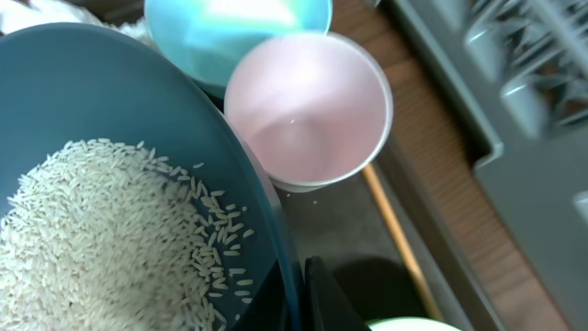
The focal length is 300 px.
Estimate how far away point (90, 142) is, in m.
0.144
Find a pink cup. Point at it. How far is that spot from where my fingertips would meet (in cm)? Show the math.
Where the fingertips would meet: at (293, 271), depth ≈ 9.5 cm
Pink cup: at (315, 78), depth ≈ 16.7 cm
Ahead = object depth - fingertip depth = 16.7 - 9.5 = 7.2 cm
Right of the fingertips ≈ 1.2 cm
Down from the fingertips ≈ -8.3 cm
Straight-line distance = √(ahead² + right² + down²) = √(7.2² + 1.2² + (-8.3)²) = 11.1 cm
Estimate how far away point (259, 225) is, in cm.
11.3
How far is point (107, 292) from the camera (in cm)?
12.8
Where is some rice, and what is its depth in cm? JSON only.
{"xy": [103, 245], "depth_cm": 13.2}
